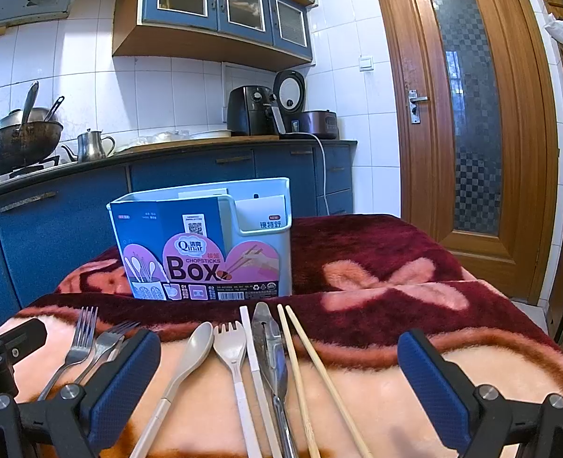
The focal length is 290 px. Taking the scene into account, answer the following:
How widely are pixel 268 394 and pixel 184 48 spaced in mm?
1424

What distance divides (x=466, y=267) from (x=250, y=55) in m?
1.599

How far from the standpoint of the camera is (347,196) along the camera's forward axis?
1579 millimetres

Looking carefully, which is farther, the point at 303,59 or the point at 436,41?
the point at 303,59

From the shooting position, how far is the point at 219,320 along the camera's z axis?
0.782 ft

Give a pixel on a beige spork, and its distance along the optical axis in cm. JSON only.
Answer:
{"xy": [233, 355], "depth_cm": 18.5}

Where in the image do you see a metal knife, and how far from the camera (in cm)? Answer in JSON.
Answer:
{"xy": [273, 355], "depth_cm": 18.4}

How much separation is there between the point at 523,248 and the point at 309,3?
72.31 inches

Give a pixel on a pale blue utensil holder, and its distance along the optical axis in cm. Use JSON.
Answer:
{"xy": [207, 247], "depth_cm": 25.7}

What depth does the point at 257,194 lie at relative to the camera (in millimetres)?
309

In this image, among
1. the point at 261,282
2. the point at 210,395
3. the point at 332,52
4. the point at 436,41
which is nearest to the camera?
the point at 210,395

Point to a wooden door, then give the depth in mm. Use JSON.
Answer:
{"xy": [460, 110], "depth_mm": 1115}

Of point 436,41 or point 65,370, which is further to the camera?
point 436,41

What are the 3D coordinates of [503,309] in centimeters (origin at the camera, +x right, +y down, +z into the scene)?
(20.1, 6.8, 19.5)

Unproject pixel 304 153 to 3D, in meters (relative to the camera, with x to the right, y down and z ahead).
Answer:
(0.098, -0.330, 1.229)

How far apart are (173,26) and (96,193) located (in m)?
0.759

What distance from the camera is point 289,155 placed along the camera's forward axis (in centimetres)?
115.9

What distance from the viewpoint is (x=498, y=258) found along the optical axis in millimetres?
1146

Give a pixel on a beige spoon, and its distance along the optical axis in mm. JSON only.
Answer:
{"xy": [193, 345], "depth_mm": 193}

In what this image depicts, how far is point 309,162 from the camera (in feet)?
4.170

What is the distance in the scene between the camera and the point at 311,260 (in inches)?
14.37

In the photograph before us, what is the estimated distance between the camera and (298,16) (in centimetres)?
139.5
